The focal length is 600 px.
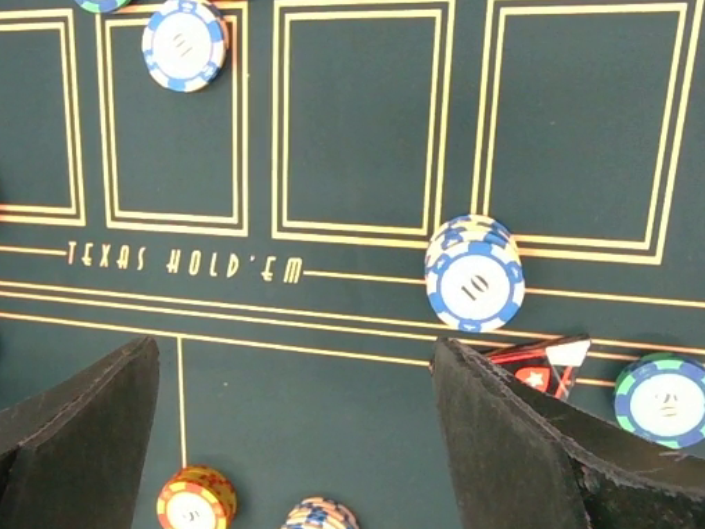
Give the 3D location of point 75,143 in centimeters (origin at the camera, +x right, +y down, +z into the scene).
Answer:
(-14.3, -6.3, 30.0)

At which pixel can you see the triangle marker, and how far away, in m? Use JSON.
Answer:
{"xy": [545, 357], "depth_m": 0.273}

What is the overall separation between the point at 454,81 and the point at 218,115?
0.359 ft

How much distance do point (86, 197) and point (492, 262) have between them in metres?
0.21

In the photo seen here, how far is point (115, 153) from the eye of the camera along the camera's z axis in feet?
0.97

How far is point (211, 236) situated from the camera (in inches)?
11.69

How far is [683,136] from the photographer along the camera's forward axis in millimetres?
251

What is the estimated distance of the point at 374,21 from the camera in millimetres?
263

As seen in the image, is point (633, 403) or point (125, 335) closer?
point (633, 403)

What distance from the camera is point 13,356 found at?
0.34m

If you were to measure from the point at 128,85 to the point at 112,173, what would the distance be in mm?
45

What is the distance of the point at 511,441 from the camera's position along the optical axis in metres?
0.10

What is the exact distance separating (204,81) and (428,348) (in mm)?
162

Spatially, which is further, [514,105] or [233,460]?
[233,460]

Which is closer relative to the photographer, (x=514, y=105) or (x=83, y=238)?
(x=514, y=105)

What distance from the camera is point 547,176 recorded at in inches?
10.37

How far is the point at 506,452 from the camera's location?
0.329 feet

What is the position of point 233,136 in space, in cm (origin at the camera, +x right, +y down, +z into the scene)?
(-5.7, -6.1, 28.4)
